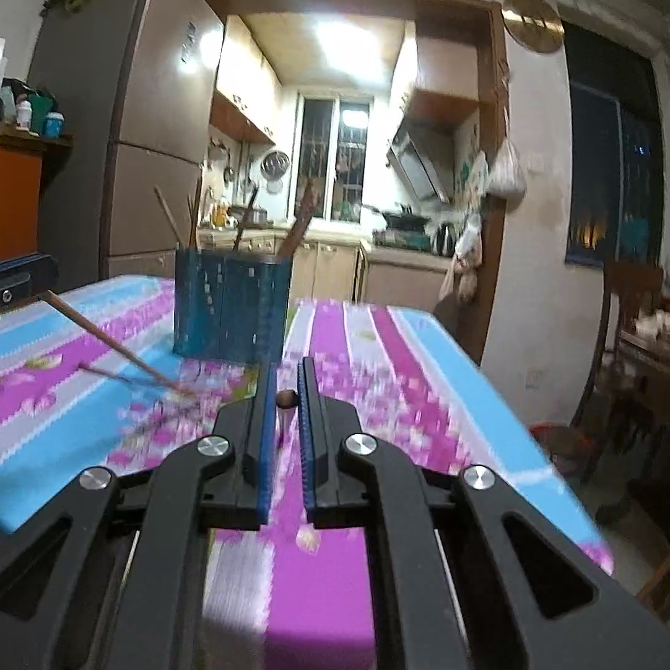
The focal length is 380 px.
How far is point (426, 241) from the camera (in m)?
2.330
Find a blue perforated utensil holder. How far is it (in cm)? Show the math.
Location: (231, 299)
Edge pixels: (175, 301), (286, 312)
Apparent size = √((286 - 175)² + (312 - 301)²) = 112 px
Actual size ≈ 14.2 cm
Distance from the camera = focal length × actual size / apparent size = 380 × 14.2 / 112 = 48.2 cm
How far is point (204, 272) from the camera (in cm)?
45.5
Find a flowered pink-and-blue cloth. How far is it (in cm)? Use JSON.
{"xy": [25, 419], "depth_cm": 27.4}
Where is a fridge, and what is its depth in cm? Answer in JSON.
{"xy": [125, 62], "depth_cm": 98.2}
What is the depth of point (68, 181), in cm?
108.3
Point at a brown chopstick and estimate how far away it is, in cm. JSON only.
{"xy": [46, 296], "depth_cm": 16.9}
